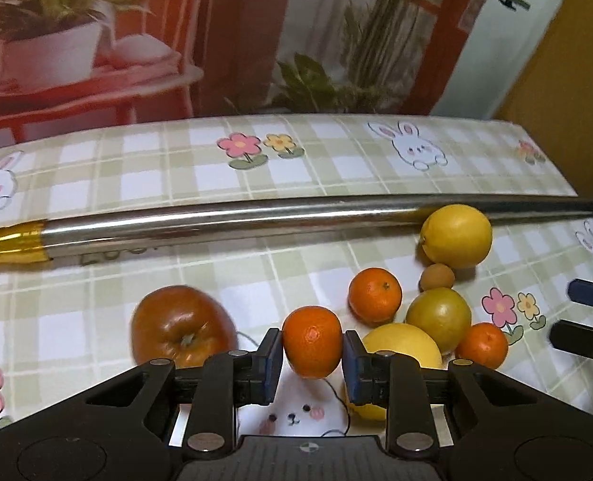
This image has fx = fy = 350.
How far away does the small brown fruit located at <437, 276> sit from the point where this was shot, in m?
0.253 m or so.

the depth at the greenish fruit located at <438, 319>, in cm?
Looks like 20.9 cm.

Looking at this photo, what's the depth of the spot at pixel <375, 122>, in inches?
About 15.9 in.

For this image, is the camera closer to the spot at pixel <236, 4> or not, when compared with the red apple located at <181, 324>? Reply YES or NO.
NO

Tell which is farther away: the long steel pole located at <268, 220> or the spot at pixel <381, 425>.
The long steel pole located at <268, 220> is more distant.

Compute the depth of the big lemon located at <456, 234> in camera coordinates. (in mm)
Maybe 250 mm.

